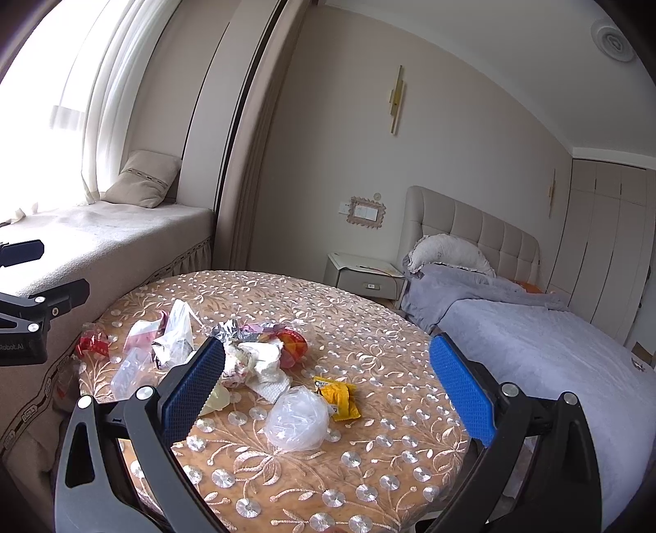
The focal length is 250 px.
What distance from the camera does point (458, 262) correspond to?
1.66 meters

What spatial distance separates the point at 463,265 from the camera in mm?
1671

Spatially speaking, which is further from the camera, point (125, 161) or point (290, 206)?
point (290, 206)

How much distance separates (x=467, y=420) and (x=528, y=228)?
298.5cm

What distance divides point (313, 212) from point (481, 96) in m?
1.97

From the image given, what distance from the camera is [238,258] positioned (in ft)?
4.51

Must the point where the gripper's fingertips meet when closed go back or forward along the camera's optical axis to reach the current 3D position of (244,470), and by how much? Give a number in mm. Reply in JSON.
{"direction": "forward", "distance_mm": 71}

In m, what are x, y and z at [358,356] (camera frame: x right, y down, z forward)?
(0.060, 0.174, 0.480)

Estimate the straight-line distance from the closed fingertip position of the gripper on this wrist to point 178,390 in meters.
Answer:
0.08

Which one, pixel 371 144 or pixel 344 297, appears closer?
pixel 344 297

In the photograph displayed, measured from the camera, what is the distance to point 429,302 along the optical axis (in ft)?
4.35

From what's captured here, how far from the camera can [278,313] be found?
58.7 cm

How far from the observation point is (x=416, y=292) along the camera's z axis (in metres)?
1.46

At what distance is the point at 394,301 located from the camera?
1.63m

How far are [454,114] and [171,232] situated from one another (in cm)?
218.9

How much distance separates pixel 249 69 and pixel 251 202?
0.80 metres

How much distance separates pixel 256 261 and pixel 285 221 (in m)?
0.36

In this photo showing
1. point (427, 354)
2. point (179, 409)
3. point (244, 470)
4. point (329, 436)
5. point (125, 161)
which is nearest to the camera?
point (179, 409)

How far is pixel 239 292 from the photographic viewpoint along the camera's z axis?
63.4 cm

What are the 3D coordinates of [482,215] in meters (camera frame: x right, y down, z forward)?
(1.353, -0.466, 1.886)

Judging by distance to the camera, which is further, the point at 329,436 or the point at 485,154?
the point at 485,154

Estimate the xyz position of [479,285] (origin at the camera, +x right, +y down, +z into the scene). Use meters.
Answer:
(1.001, 0.107, 1.456)

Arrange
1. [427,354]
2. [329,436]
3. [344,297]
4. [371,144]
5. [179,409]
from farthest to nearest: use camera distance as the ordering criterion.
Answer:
[371,144] > [344,297] > [427,354] > [329,436] > [179,409]

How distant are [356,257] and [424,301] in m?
0.62

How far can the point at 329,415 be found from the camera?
288 millimetres

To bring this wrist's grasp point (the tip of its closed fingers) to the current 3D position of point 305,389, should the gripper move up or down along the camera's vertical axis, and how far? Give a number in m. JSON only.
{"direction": "down", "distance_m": 0.118}

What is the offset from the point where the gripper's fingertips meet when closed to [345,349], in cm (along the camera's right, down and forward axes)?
(3.3, 12.6, 36.7)
